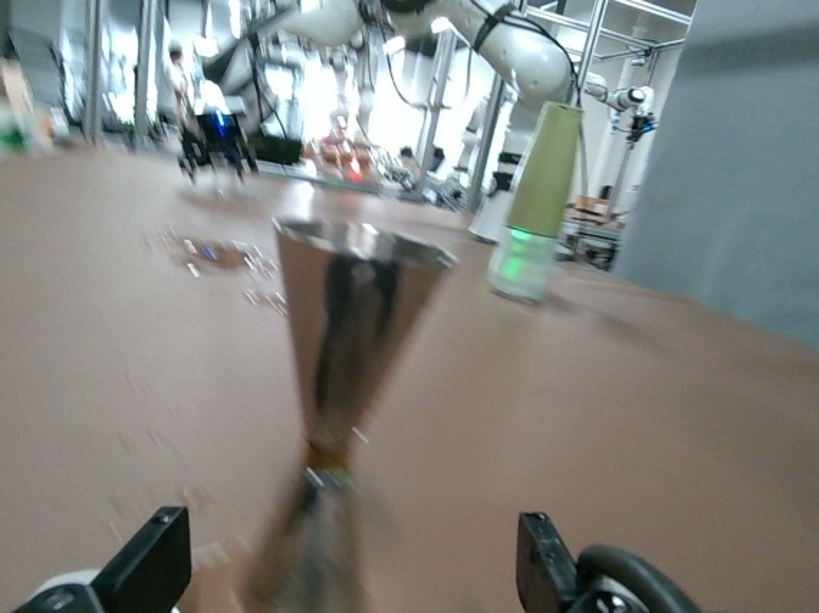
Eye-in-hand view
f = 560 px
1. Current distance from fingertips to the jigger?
80 mm
